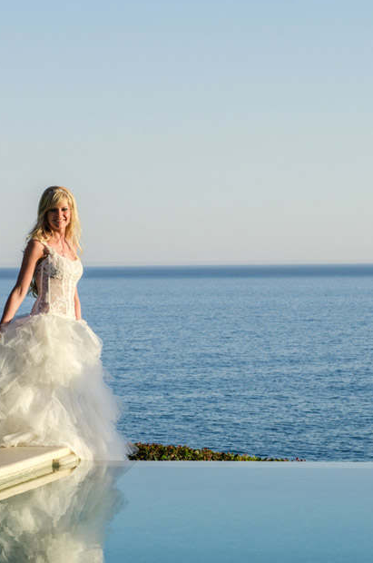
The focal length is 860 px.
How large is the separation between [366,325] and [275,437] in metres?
48.6

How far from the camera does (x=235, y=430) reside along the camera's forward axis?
1356 inches

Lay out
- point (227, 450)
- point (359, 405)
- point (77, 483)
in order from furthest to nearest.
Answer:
point (359, 405) > point (227, 450) > point (77, 483)

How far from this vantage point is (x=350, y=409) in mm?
38533

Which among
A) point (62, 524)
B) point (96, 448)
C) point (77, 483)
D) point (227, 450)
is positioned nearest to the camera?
point (62, 524)

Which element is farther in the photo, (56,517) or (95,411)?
(95,411)

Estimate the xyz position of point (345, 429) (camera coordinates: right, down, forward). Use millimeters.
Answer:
(6407, 5951, 34614)

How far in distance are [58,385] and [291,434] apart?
2726cm

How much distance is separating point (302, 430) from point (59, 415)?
28016 mm

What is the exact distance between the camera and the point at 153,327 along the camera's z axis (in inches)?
3099

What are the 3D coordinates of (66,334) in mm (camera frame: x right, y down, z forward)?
(-1048, 465, 7496)

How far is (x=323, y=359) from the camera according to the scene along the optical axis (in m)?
55.9

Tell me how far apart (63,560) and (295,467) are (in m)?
3.03

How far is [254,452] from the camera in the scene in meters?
30.3

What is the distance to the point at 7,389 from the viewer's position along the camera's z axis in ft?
23.9

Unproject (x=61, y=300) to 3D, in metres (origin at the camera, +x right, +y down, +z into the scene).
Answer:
(-1.11, 0.17, 7.64)

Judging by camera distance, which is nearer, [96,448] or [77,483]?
[77,483]

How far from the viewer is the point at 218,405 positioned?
3929 cm

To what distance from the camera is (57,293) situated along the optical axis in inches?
300

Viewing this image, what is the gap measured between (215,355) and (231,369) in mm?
6372

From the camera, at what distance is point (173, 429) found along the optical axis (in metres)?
33.7

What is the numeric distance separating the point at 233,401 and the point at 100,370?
108 ft

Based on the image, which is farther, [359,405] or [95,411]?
[359,405]
